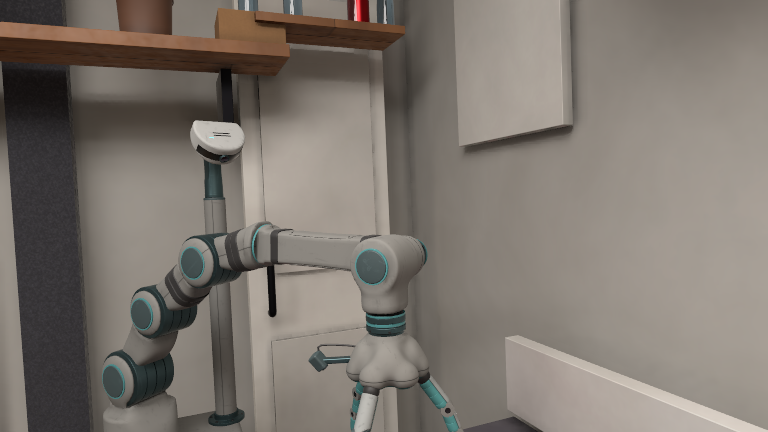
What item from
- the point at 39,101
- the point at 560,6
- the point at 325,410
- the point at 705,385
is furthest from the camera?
the point at 325,410

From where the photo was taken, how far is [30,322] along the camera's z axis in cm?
138.7

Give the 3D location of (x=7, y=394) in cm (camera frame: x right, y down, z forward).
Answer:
(-110.5, 52.4, 145.2)

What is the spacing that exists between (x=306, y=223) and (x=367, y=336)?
0.955m

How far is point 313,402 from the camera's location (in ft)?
5.459

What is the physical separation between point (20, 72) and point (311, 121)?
32.12 inches

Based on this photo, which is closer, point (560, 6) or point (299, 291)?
point (560, 6)

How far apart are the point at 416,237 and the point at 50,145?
122.2 cm

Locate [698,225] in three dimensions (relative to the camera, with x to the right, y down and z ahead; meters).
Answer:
(0.557, 0.017, 0.876)

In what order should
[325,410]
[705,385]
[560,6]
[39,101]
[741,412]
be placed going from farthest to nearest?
1. [325,410]
2. [39,101]
3. [560,6]
4. [705,385]
5. [741,412]

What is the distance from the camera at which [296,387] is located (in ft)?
5.382

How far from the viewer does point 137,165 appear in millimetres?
1572

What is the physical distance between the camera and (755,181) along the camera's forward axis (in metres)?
0.786

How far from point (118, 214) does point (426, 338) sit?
1152 millimetres

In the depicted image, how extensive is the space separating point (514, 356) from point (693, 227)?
0.492m

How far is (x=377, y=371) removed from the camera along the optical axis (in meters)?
0.687

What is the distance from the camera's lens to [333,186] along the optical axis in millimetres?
1676

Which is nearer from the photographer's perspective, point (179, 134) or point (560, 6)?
point (560, 6)

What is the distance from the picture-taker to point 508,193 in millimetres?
1373

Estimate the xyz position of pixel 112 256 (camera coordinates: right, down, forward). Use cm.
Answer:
(-85.1, 12.7, 155.0)

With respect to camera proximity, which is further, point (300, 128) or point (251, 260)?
point (300, 128)

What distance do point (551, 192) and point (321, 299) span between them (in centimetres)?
85.2

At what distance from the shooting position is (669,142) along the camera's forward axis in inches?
36.17
